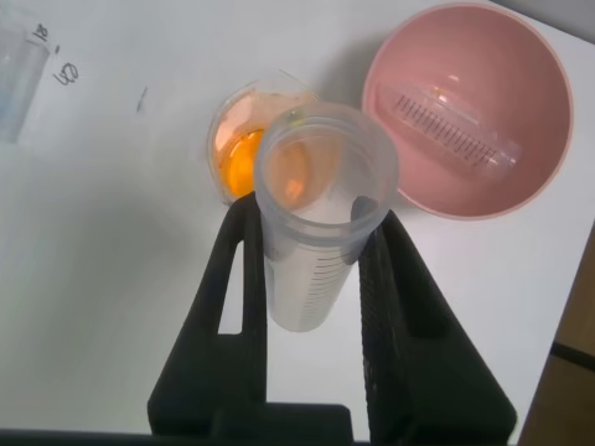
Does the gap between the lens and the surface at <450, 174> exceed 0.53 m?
no
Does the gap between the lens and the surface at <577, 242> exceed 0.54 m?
no
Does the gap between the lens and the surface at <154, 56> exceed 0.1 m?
yes
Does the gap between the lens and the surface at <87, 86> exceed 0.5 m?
no
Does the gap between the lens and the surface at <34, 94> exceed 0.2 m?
yes
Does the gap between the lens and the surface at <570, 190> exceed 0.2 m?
yes
